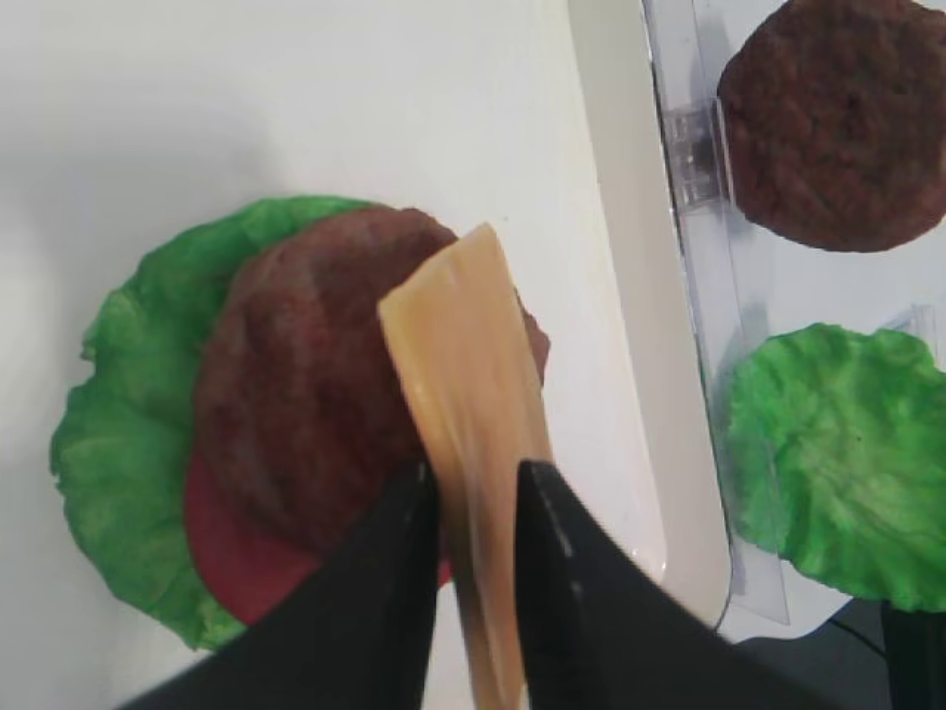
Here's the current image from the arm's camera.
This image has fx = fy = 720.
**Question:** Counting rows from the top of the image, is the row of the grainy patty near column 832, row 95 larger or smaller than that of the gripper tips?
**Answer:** Smaller

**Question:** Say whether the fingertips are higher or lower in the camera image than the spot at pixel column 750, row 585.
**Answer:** Higher

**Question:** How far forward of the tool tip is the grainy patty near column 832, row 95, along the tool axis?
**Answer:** 14.5 cm

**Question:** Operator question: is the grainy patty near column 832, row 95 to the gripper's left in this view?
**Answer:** No

